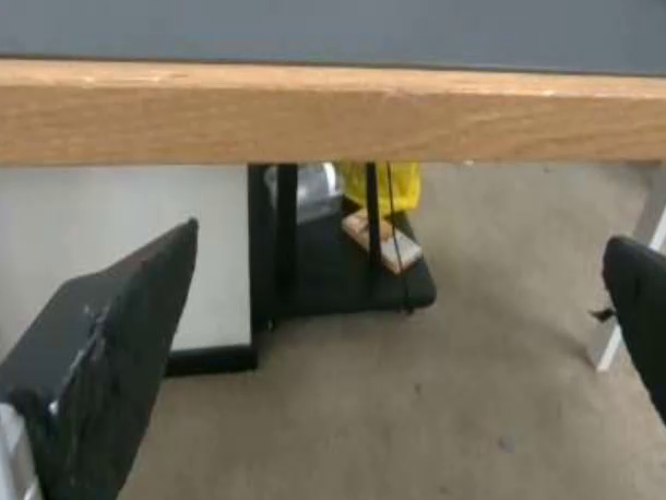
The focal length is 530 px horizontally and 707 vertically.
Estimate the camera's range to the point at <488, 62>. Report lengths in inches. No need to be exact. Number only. 8
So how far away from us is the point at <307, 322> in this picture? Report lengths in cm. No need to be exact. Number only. 124
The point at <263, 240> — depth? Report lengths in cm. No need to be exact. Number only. 114
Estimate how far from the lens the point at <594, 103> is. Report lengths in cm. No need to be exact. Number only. 20
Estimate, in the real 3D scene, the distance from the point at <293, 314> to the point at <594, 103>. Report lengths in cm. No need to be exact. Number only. 104
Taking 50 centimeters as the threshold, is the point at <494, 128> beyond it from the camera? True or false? False.
